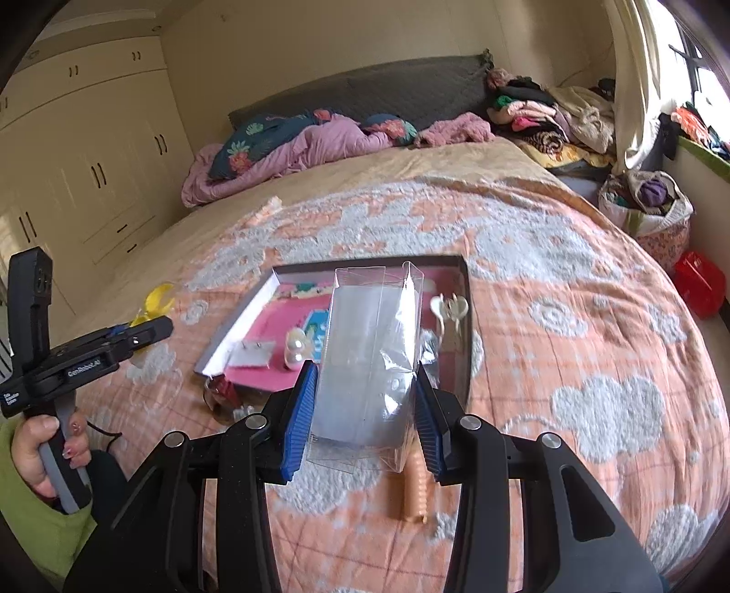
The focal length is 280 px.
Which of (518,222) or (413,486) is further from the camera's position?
(518,222)

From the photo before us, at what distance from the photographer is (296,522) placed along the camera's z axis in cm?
17.6

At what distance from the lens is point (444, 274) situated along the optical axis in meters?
0.369

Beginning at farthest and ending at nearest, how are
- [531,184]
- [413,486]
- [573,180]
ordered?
[573,180]
[531,184]
[413,486]

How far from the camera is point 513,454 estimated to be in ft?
0.205

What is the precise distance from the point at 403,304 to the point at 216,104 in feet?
9.606

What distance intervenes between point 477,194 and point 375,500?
659 mm

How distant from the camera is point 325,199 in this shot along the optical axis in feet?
2.651

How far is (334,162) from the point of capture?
140.5 cm

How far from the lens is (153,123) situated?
169.5 centimetres

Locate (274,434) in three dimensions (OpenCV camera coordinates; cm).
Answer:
(-2.6, 4.0, 7.3)

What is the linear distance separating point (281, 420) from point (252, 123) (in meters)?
1.808

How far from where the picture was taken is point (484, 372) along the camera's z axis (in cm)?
24.6

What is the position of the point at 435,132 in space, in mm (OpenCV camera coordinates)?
(381, -869, 1231)

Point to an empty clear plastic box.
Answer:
[372, 361]

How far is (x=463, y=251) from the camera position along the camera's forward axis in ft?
1.392

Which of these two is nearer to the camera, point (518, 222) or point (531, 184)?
point (518, 222)

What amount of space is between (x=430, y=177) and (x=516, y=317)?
22.52 inches
